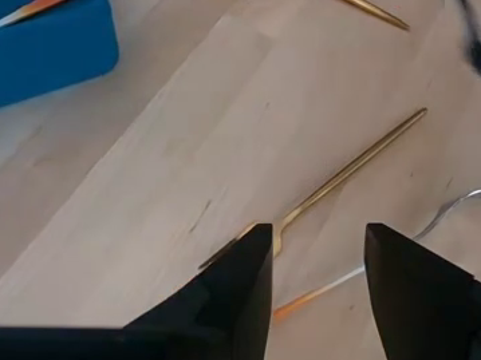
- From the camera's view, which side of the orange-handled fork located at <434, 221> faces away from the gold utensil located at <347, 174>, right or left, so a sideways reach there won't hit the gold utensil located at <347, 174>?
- Right
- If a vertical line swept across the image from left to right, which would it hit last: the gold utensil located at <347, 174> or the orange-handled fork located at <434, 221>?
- The orange-handled fork
